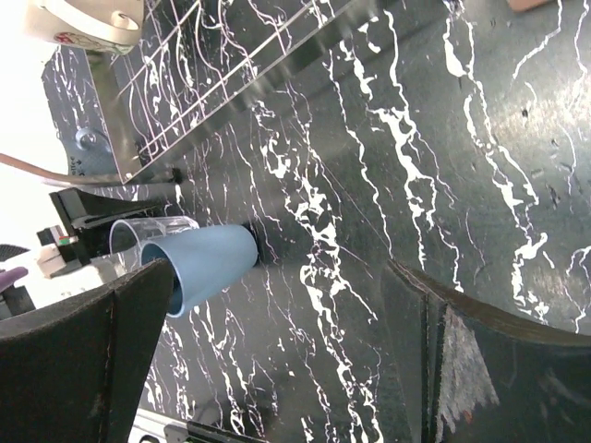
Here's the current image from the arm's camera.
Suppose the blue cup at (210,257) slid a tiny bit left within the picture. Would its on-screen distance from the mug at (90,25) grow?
No
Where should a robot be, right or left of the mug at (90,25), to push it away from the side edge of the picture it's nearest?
Left
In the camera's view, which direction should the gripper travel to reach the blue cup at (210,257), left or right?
Left
